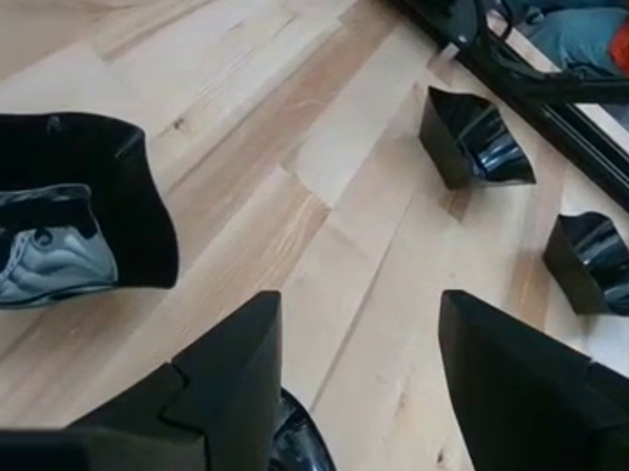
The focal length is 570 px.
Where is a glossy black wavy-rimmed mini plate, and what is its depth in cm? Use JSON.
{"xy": [55, 222], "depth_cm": 25.2}
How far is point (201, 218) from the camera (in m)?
0.300
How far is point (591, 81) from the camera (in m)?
0.542
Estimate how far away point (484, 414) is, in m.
0.085
